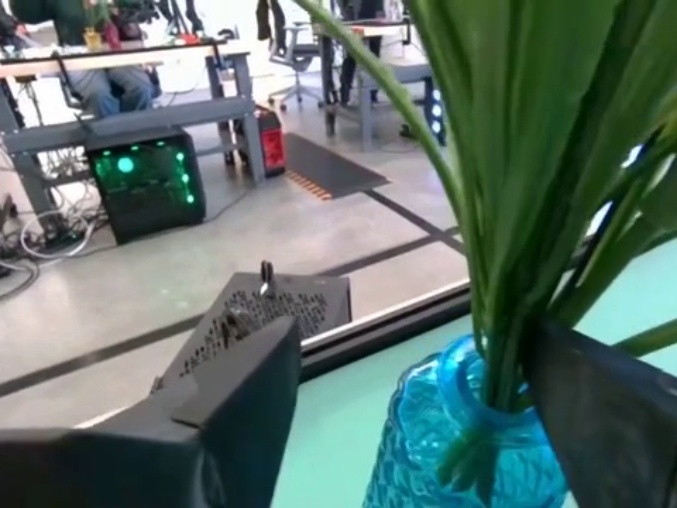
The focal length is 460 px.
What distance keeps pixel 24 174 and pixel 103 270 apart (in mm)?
620

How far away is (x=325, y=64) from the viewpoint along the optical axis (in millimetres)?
3474

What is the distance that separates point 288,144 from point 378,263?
192.2 centimetres

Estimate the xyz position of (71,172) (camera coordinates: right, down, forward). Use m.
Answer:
(-1.340, -0.408, 2.381)

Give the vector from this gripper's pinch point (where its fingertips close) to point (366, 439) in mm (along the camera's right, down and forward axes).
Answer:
(-1, 87, 154)

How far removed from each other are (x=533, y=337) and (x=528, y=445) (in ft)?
0.097

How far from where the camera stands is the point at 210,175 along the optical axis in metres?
3.127

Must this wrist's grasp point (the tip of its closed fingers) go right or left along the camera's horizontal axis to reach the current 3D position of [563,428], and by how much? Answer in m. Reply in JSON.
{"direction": "right", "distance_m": 0.026}

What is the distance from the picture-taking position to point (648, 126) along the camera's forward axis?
77mm

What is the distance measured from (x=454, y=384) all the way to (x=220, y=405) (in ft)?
0.235

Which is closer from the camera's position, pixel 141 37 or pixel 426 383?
pixel 426 383

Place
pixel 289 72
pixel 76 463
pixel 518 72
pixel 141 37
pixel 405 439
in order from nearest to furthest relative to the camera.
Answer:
pixel 76 463 → pixel 518 72 → pixel 405 439 → pixel 141 37 → pixel 289 72

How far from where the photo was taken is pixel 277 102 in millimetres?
4458

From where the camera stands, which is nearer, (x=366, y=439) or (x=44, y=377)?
(x=366, y=439)

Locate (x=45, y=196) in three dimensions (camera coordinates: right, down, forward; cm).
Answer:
(-146.0, -28.6, 237.5)

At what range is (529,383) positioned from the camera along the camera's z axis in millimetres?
98

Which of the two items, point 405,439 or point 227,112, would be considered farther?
point 227,112

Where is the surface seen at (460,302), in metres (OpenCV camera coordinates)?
(0.099, 0.039, 0.363)

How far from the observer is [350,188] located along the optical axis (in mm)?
2865

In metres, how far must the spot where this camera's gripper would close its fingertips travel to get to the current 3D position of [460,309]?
0.268

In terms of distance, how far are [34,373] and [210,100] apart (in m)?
1.570

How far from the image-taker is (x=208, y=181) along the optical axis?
305.8cm

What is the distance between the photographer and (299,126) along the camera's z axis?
4.042m

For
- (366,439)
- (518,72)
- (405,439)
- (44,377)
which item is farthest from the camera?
(44,377)

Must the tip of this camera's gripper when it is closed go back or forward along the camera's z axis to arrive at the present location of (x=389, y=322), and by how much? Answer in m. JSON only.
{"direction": "forward", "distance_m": 0.251}

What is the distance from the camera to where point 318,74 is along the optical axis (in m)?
4.279

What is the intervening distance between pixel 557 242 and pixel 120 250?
99.38 inches
